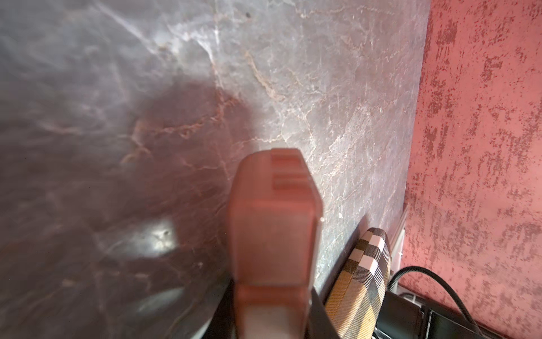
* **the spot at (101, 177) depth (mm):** 54
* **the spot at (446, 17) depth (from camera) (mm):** 404
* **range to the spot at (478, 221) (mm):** 454
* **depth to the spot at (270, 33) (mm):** 91
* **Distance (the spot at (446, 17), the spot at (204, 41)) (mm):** 581
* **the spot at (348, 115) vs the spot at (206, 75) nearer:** spot at (206, 75)
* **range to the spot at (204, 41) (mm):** 69
